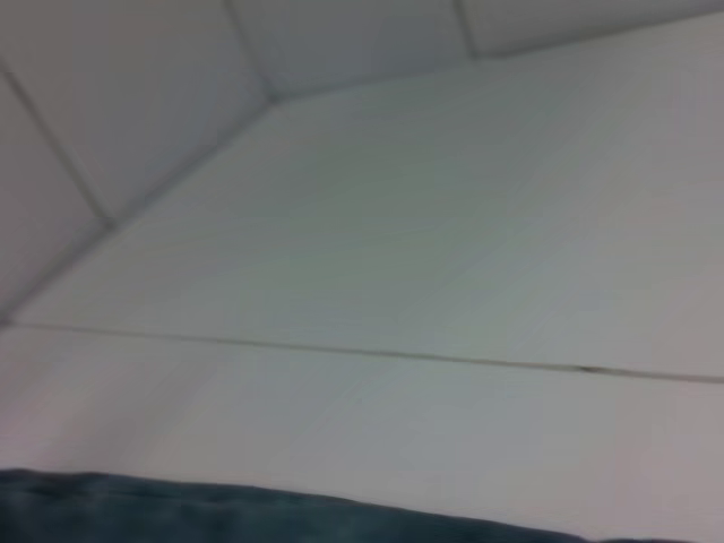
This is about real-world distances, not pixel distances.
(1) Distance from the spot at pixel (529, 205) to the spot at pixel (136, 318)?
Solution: 15.0 in
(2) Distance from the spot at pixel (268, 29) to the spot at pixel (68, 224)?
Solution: 16.4 in
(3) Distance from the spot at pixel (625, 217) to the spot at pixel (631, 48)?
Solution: 14.4 in
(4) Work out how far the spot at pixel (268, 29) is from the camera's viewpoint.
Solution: 40.9 in
